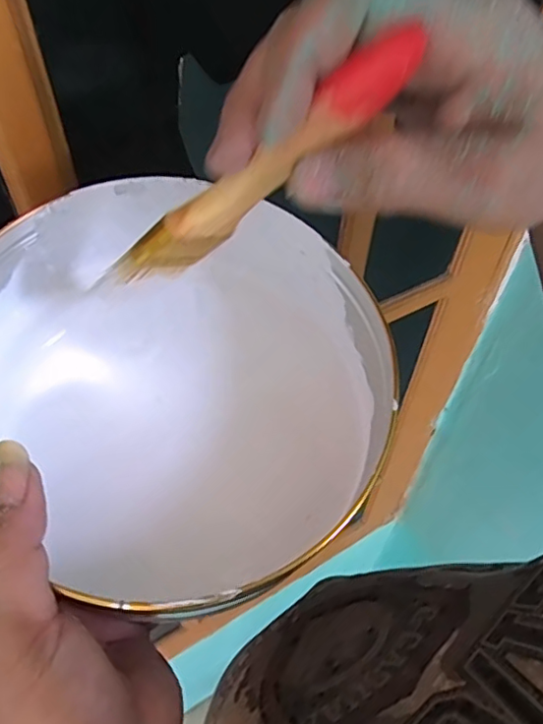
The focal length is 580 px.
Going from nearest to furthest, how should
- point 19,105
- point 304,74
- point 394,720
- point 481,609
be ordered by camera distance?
1. point 304,74
2. point 394,720
3. point 481,609
4. point 19,105

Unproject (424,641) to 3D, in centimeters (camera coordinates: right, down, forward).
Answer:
(6.3, 11.5, 23.7)

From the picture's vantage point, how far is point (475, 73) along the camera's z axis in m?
0.154

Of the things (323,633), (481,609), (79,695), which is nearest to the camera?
(79,695)

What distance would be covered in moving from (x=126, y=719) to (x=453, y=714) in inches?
4.30

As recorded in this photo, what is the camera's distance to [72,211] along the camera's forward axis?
0.271 metres

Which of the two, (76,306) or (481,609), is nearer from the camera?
(481,609)

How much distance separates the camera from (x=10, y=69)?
24.3cm

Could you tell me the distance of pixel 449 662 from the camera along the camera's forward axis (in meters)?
0.216

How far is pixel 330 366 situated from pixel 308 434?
0.039 metres

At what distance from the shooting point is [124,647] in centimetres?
22.9

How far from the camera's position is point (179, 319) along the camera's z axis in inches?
12.19

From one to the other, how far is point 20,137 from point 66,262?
61 mm

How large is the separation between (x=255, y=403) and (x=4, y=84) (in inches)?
7.16

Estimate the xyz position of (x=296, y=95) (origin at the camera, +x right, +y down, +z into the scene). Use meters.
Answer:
(0.007, -0.070, 0.153)

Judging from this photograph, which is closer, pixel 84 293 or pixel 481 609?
pixel 481 609

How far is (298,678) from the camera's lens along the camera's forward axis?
26.8 centimetres

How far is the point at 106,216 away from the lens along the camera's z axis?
285mm

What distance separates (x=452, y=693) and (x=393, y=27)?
0.209m

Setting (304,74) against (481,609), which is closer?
(304,74)

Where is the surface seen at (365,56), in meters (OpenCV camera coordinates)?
(0.024, -0.079, 0.150)

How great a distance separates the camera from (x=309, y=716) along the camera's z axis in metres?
0.236

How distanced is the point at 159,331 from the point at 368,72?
0.186 metres
